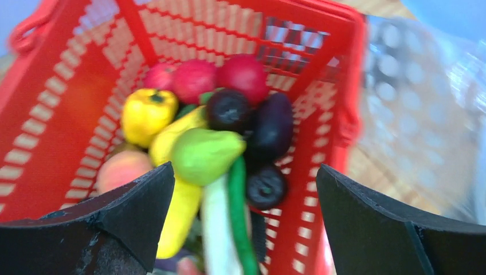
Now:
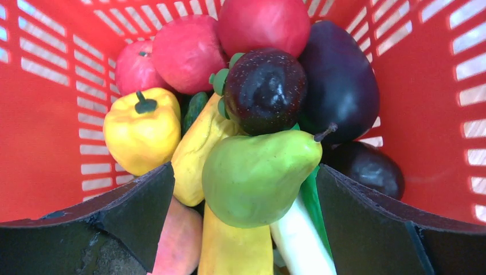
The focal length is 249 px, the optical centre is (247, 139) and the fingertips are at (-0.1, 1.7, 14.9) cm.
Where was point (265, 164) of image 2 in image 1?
[210, 143]
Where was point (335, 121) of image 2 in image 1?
[261, 142]
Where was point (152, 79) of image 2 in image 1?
[167, 86]
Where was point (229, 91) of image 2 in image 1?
[208, 103]
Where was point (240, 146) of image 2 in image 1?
[201, 132]
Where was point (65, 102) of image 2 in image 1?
[108, 78]
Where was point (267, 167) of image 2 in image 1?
[210, 144]
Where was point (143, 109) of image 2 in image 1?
[154, 100]
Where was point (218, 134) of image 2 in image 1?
[193, 127]
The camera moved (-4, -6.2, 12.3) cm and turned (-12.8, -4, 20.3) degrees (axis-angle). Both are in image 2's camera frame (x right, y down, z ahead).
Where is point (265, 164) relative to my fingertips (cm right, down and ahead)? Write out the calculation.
In image 1: (210, 143)
Lens distortion: small
Corrected for the turn = (210, 143) rotated by (12.8, 4, -20.3) degrees = (221, 98)
Shift in y = 98 − 164 = -66 px
Pixels from centre = 98 − 139 = -41 px
Depth = (focal length × move down − pixels from centre × move ahead) ÷ shift = (249 × (-6.2) − (-41) × 12.3) ÷ (-66) = (-1543.8 − (-504.3)) ÷ (-66) = -1039.5 ÷ (-66) = 15.8 cm
Right of the camera = (x − centre x) × depth ÷ focal length = (265 − 247) × 15.8 ÷ 249 = 1.1 cm
Down from the camera = (y − centre y) × depth ÷ focal length = (164 − 139) × 15.8 ÷ 249 = 1.6 cm
From the fingertips = (right, down, depth) − fingertips = (1.1, 1.6, 15.8) − (-0.1, 1.7, 14.9) = (1.2, -0.1, 0.9) cm
If I closed now, would that point be between the fingertips? maybe
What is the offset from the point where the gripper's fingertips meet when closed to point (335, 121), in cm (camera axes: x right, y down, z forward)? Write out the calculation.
In image 1: (261, 142)
Lens distortion: small
Corrected for the turn = (261, 142) rotated by (12.8, 4, -20.3) degrees = (269, 78)
Shift in x = 269 − 335 = -66 px
Pixels from centre = 269 − 247 = 22 px
Depth = (focal length × move right − pixels from centre × move ahead) ÷ shift = (249 × (-4) − 22 × 12.3) ÷ (-66) = (-996 − 270.6) ÷ (-66) = -1266.6 ÷ (-66) = 19.2 cm
Right of the camera = (x − centre x) × depth ÷ focal length = (335 − 247) × 19.2 ÷ 249 = 6.8 cm
Down from the camera = (y − centre y) × depth ÷ focal length = (121 − 139) × 19.2 ÷ 249 = -1.4 cm
From the fingertips = (right, down, depth) − fingertips = (6.8, -1.4, 19.2) − (-0.1, 1.7, 14.9) = (6.9, -3.1, 4.3) cm
If I closed now, would that point be between the fingertips? no
